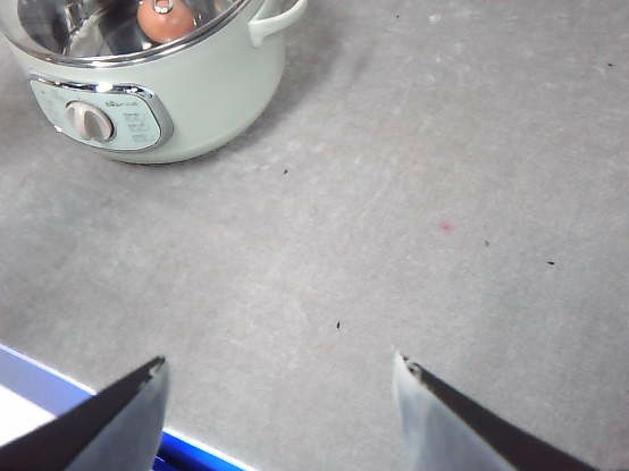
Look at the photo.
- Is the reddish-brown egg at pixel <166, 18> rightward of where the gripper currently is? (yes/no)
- no
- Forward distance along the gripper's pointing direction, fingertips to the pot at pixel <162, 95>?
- The pot at pixel <162, 95>: 31 centimetres.
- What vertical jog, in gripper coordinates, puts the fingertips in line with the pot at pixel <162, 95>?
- Go 5 centimetres up.
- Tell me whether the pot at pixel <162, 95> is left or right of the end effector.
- The answer is left.
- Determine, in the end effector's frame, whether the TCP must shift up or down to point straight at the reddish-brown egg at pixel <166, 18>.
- Shift up.
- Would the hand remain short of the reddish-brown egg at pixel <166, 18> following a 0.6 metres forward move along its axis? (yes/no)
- no
